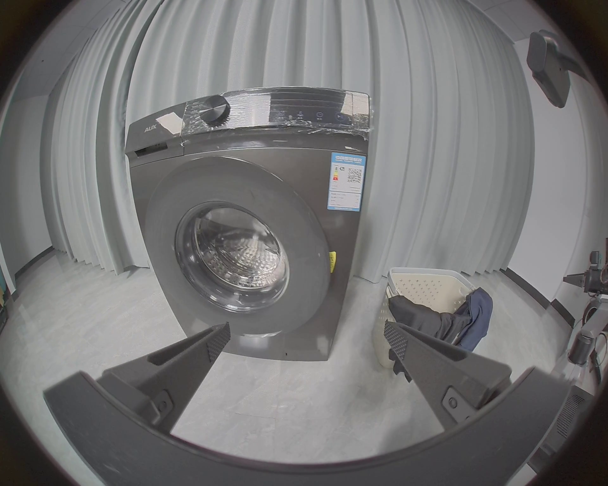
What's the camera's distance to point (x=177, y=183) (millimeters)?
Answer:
Roughly 285 mm.
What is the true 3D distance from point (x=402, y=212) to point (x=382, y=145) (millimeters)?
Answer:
Roughly 412 mm.
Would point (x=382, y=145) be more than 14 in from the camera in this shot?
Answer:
Yes.
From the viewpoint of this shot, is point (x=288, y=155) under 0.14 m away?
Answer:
No.
